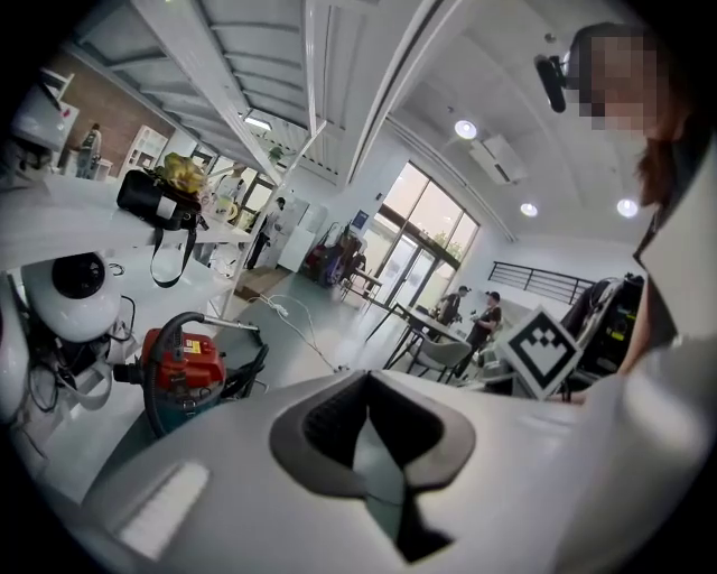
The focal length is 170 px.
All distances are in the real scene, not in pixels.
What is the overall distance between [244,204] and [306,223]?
200.6 centimetres

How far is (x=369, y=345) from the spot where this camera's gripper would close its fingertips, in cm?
241.0

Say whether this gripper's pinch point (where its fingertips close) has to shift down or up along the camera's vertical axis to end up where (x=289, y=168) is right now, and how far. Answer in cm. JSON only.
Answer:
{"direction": "up", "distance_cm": 87.3}

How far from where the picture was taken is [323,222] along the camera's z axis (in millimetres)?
4168

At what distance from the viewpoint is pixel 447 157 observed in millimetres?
3825

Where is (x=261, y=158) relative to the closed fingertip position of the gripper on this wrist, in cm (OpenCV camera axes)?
(-49.2, -67.2, 51.4)

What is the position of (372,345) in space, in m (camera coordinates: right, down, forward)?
(0.156, 0.888, 2.439)

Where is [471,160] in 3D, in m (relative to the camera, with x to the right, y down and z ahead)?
(3.318, -3.841, 3.884)

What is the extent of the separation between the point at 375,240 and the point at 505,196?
484.0 centimetres

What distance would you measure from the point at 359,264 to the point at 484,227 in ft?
16.446

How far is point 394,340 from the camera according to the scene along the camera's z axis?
3195mm

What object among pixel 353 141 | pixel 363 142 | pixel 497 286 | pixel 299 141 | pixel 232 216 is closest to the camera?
pixel 232 216

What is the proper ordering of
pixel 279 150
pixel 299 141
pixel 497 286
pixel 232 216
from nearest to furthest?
pixel 279 150 → pixel 232 216 → pixel 299 141 → pixel 497 286

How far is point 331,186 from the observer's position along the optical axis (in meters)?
4.032

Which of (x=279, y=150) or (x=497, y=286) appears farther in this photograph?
(x=497, y=286)

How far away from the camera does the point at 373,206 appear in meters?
4.428

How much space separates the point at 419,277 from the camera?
5.639m

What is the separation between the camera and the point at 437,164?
4.147 m

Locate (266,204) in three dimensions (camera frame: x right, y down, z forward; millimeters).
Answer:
(-667, -572, 1012)

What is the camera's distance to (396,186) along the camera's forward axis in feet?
14.874

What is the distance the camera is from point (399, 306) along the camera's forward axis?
6.989 feet

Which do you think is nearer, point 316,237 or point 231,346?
point 231,346

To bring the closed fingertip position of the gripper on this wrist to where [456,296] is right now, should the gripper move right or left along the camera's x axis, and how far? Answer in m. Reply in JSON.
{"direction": "right", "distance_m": 1.813}

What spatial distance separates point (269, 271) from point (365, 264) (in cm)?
251.2

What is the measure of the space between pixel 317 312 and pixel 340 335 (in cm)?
58.1

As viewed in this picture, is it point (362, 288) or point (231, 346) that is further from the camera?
point (362, 288)

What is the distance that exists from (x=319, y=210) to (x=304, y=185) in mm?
802
